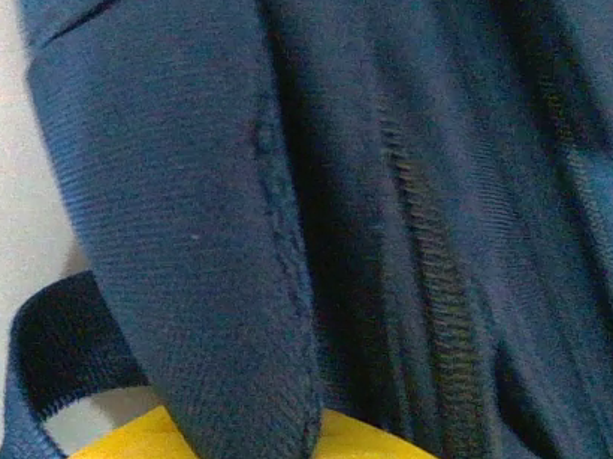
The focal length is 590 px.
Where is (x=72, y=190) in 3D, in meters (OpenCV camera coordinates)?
(-0.032, -0.005, 0.076)

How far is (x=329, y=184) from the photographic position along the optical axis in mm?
93

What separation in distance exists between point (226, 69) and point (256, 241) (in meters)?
0.023

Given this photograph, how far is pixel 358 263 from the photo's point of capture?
9.6 cm

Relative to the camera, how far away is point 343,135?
0.301ft

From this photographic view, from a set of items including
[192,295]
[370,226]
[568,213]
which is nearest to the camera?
[192,295]

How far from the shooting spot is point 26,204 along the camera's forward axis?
0.103 m

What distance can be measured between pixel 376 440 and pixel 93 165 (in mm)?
52

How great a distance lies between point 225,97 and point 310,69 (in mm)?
19

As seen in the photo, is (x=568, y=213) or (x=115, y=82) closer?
(x=115, y=82)

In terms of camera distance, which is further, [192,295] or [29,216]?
[29,216]

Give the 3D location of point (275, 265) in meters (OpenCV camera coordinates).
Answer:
(-0.004, 0.004, 0.073)

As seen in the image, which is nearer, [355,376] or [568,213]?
[355,376]

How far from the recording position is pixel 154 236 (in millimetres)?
73

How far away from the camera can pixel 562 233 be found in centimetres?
16.4

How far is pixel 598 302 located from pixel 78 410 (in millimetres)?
138

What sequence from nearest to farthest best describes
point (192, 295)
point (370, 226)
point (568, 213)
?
point (192, 295) < point (370, 226) < point (568, 213)

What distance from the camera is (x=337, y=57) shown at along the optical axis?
9.1 cm

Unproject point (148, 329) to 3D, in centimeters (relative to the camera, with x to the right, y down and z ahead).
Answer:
(-2.0, 1.3, 7.3)

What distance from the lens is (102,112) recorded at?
0.076m

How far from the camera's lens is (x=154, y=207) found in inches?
2.88

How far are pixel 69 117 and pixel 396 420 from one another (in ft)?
0.229

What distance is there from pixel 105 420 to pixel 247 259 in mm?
64
